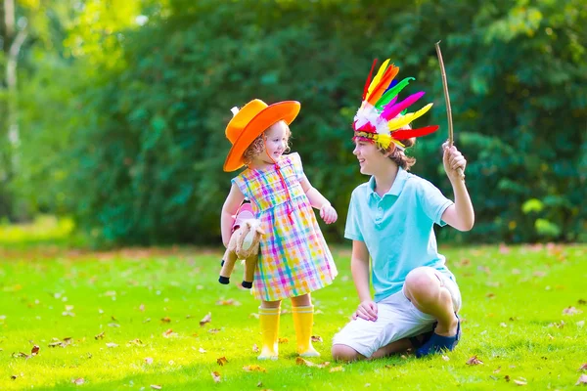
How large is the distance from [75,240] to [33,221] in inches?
450

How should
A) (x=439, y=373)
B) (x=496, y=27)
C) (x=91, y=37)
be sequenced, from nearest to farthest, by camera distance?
(x=439, y=373)
(x=496, y=27)
(x=91, y=37)

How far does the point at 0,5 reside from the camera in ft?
85.3

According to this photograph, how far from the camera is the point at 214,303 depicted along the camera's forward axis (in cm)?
731

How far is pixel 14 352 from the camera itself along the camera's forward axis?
530 centimetres

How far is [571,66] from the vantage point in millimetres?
12648

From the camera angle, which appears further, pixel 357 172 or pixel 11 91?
pixel 11 91

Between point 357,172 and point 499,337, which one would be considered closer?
point 499,337

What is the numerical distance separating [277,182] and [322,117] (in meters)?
8.96

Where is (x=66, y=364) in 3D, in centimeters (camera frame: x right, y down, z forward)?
(-145, 108, 490)

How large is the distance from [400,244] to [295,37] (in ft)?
31.5

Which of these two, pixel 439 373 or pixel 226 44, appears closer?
pixel 439 373

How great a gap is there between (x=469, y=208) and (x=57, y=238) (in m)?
19.6

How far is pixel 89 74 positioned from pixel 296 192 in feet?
42.1

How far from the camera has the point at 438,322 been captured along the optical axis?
4.54 m

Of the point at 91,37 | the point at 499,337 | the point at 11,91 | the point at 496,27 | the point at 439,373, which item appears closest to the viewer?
the point at 439,373

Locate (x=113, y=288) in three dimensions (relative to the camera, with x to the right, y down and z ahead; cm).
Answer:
(-202, 105, 862)

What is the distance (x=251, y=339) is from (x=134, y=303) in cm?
236

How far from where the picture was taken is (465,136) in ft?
40.5

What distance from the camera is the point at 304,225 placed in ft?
15.7

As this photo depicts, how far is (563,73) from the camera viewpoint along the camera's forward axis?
12.4m

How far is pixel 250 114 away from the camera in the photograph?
15.7 feet

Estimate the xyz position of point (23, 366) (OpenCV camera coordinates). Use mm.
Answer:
(-1699, 1076, 4832)
